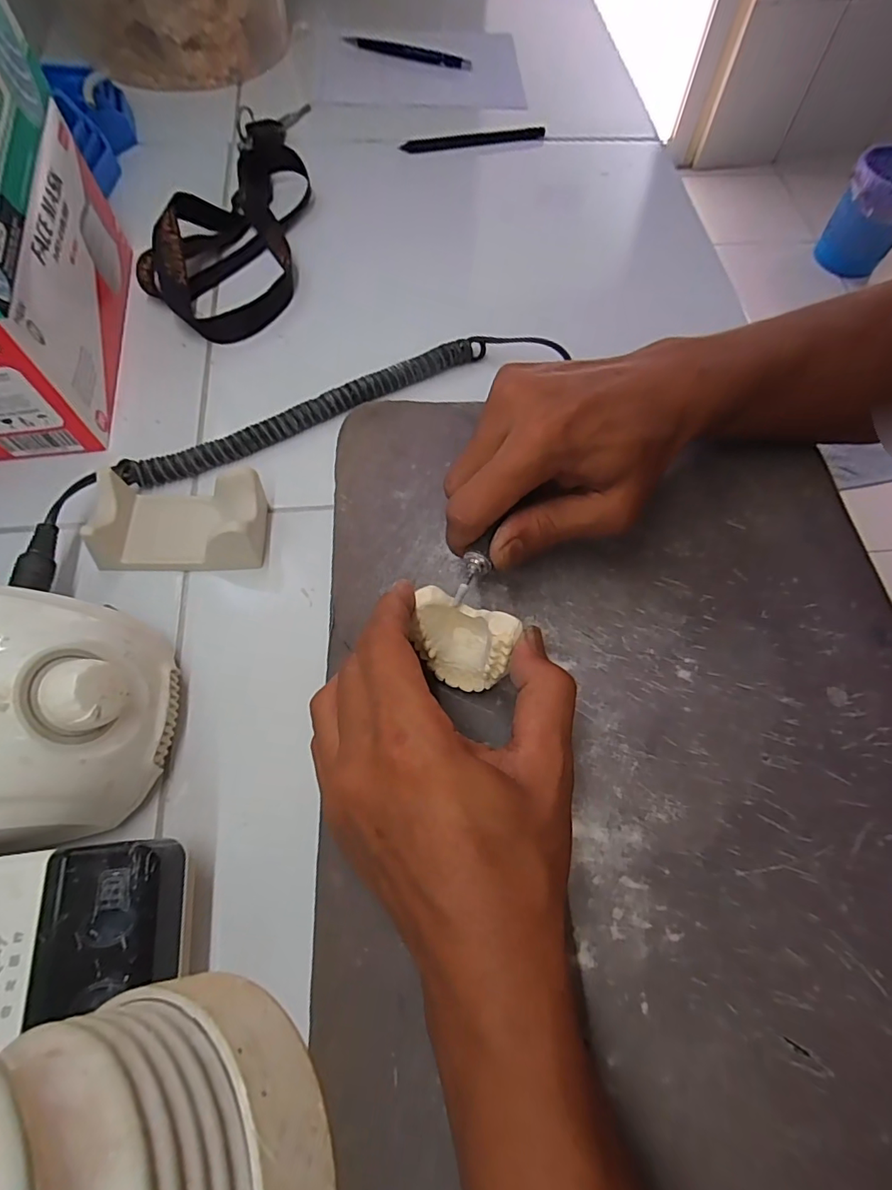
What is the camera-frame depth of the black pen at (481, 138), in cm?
46.3
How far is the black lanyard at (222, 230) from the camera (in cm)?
39.5
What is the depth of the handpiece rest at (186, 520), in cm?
28.1
